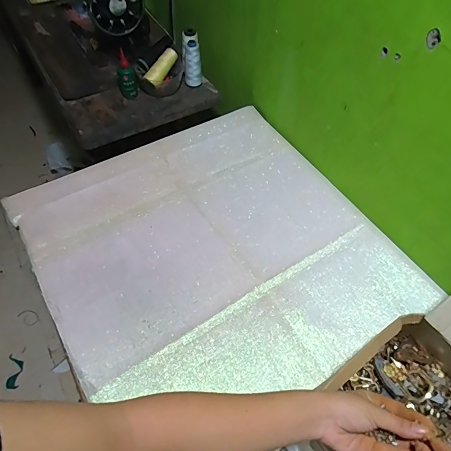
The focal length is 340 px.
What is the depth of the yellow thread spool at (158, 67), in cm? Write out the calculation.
Edge pixels: (175, 51), (149, 82)
Physical size ≈ 10.6 cm
Size in the image = √((175 - 149)² + (82 - 51)²) = 40 px
Distance from the camera = focal length × physical size / size in the image = 340 × 10.6 / 40 = 90.1 cm
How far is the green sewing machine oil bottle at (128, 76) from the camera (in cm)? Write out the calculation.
Edge pixels: (120, 47), (129, 99)
Physical size ≈ 13.4 cm
Size in the image = √((129 - 120)² + (99 - 47)²) = 53 px
Distance from the camera = focal length × physical size / size in the image = 340 × 13.4 / 53 = 86.0 cm
